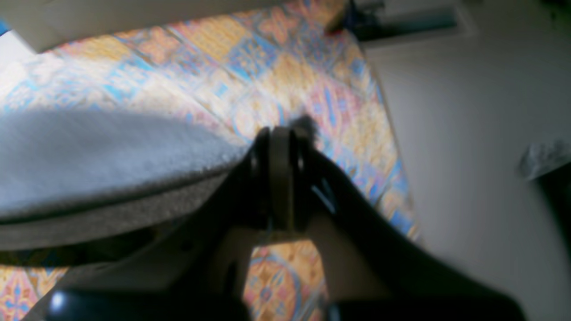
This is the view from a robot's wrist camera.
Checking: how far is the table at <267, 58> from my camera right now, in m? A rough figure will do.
0.46 m

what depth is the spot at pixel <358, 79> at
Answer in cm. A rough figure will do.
45 cm

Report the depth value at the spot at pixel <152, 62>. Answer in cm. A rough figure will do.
46 cm

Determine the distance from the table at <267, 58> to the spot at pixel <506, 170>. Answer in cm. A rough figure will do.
44 cm

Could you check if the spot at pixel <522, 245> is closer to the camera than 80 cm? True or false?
true

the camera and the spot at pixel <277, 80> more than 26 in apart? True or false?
false

